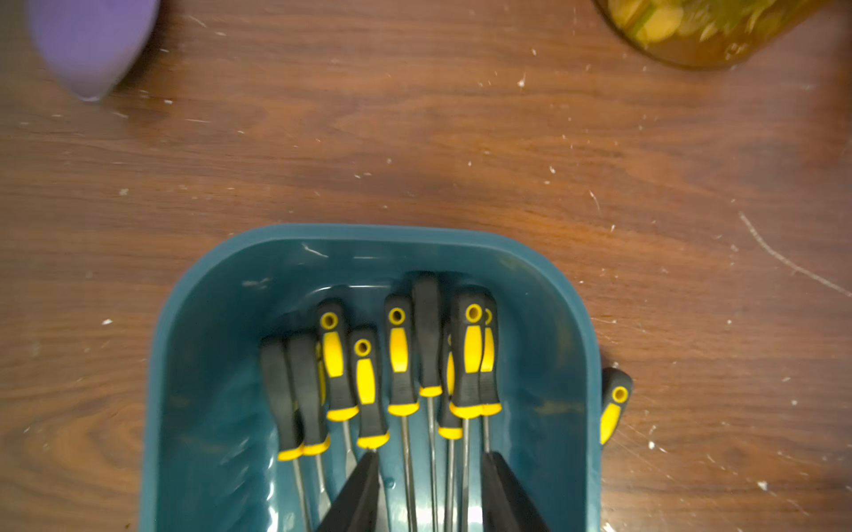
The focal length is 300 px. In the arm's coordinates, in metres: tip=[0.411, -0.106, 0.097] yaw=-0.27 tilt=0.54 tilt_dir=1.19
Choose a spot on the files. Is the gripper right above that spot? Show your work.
Files: at (401, 360)
Spot straight below the gripper: (418, 399)
Error right in the image ≈ -0.009 m
Error up in the image ≈ 0.019 m
Image right, in the arm's axes = (cos(yaw), sin(yaw)) = (cos(-0.27), sin(-0.27)) = (0.964, -0.267)
Image up, in the arm's axes = (-sin(yaw), cos(yaw)) = (0.267, 0.964)
Move = error right × image right + error up × image up = -0.009 × (0.964, -0.267) + 0.019 × (0.267, 0.964) = (-0.004, 0.021) m
Target = tip + move = (0.411, -0.106) + (-0.004, 0.021) = (0.407, -0.085) m
Distance to move = √((-0.004)² + 0.021²) = 0.021 m
Lined up (within 0.02 m)? 0.021 ≥ 0.02, so no
